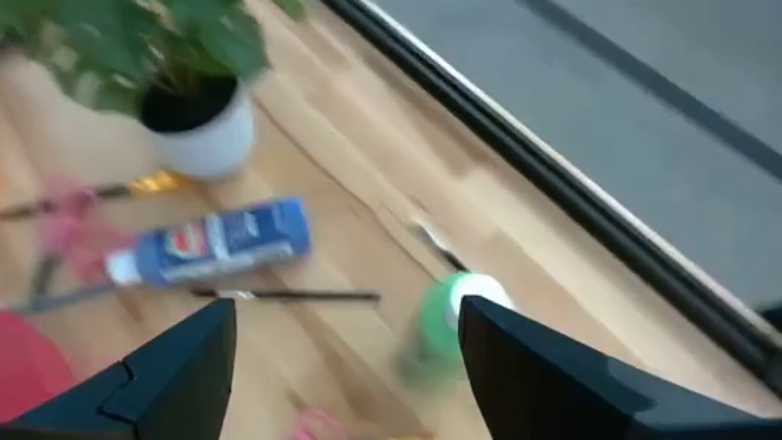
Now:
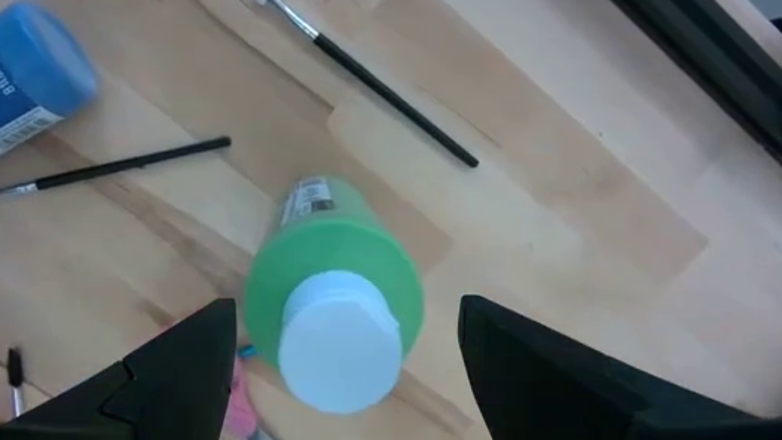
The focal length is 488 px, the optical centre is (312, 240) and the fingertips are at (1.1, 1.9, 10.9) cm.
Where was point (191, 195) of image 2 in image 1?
[347, 327]
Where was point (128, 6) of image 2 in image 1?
[339, 216]
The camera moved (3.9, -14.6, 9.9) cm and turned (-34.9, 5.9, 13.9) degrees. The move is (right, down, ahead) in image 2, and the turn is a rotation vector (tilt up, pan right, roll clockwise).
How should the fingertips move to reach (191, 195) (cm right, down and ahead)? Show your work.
Same point in image 1: (347, 327)
Lens distortion: small
With the camera's turn undone = (347, 327) rotated by (34.9, -5.9, -13.9) degrees = (279, 12)
Disparity in y = 12 − 195 = -183 px
Pixels from centre = 12 − 240 = -228 px
Depth = (focal length × move down − pixels from centre × move ahead) / disparity = (488 × (-14.6) − (-228) × 9.9) / (-183) = (-7124.8 − (-2257.2)) / (-183) = -4867.6 / (-183) = 26.6 cm
Right of the camera = (x − centre x) × depth / focal length = (191 − 312) × 26.6 / 488 = -6.6 cm
Down from the camera = (y − centre y) × depth / focal length = (195 − 240) × 26.6 / 488 = -2.5 cm
Offset = (right, down, depth) − fingertips = (-6.6, -2.5, 26.6) − (1.1, 1.9, 10.9) = (-7.7, -4.4, 15.7) cm
Between the fingers? no
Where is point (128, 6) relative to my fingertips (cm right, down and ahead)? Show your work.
Same point in image 1: (339, 216)
Lens distortion: small
With the camera's turn undone = (339, 216) rotated by (34.9, -5.9, -13.9) degrees = (236, -135)
Disparity in y = -135 − 6 = -141 px
Pixels from centre = -135 − 240 = -375 px
Depth = (focal length × move down − pixels from centre × move ahead) / disparity = (488 × (-14.6) − (-375) × 9.9) / (-141) = (-7124.8 − (-3712.5)) / (-141) = -3412.3 / (-141) = 24.2 cm
Right of the camera = (x − centre x) × depth / focal length = (128 − 312) × 24.2 / 488 = -9.1 cm
Down from the camera = (y − centre y) × depth / focal length = (6 − 240) × 24.2 / 488 = -11.6 cm
Offset = (right, down, depth) − fingertips = (-9.1, -11.6, 24.2) − (1.1, 1.9, 10.9) = (-10.2, -13.5, 13.3) cm
Between the fingers? no
